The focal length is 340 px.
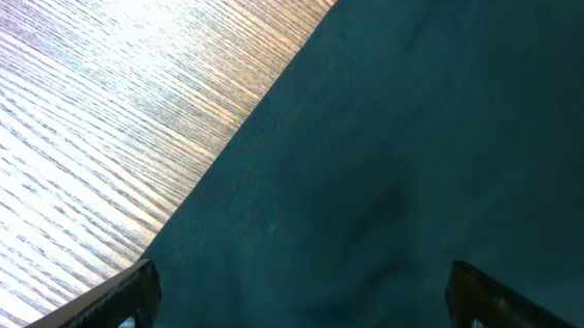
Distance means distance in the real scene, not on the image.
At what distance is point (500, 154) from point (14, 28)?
24.3cm

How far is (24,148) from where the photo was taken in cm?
15.6

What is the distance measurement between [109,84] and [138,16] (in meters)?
0.034

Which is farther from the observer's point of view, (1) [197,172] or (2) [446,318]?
(2) [446,318]

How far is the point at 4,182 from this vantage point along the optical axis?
157mm

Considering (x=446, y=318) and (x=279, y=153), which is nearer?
(x=279, y=153)

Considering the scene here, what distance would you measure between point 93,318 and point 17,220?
12.6cm

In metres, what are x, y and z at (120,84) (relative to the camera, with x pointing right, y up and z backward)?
(-0.079, 0.037, -0.157)

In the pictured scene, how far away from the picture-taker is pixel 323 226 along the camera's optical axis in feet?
0.576

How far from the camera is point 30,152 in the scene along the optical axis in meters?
0.157

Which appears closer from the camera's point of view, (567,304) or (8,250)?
(8,250)

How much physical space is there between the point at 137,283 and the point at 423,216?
14.5cm

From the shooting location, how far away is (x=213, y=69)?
0.161 metres

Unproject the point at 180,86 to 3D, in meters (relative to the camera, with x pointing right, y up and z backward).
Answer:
(-0.052, 0.036, -0.160)

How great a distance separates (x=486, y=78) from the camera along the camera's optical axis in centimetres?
17.4

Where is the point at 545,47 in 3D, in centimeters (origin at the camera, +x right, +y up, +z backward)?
(13.8, 6.4, -17.5)

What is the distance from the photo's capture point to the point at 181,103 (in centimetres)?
16.2

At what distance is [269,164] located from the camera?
16.9 cm

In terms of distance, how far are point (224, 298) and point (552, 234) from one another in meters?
0.190

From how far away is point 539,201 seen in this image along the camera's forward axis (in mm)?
187

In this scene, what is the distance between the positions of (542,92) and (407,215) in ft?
0.333
